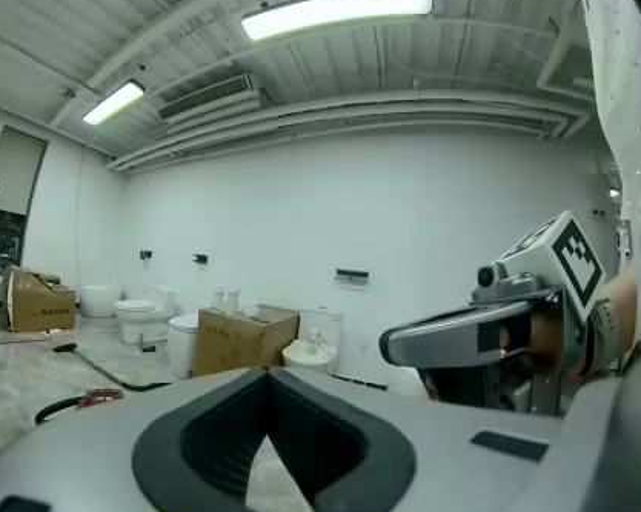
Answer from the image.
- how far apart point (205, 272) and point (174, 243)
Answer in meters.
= 0.73
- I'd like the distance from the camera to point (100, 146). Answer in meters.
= 2.55
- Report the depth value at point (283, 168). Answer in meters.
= 2.50
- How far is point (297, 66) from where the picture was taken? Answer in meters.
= 1.91
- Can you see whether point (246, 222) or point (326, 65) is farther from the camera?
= point (246, 222)
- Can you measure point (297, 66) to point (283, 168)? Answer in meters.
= 1.07
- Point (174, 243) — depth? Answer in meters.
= 2.75
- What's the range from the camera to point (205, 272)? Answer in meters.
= 2.57
